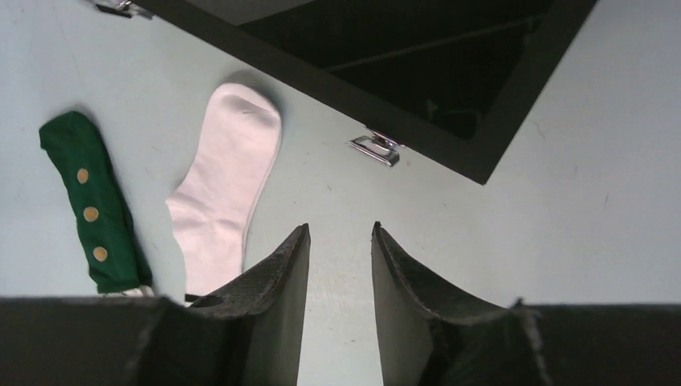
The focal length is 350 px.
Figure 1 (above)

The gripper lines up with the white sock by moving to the left.
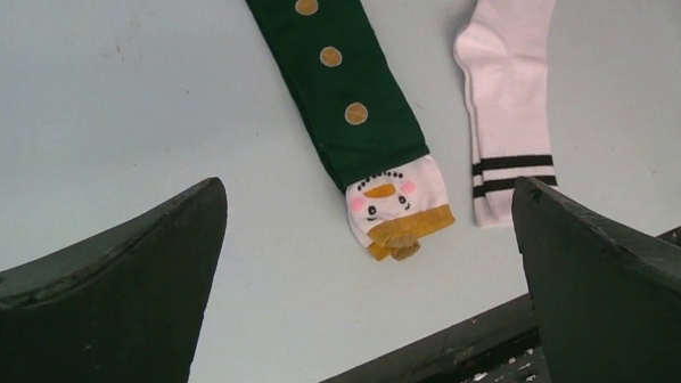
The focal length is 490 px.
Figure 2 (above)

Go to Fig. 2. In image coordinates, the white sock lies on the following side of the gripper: right.
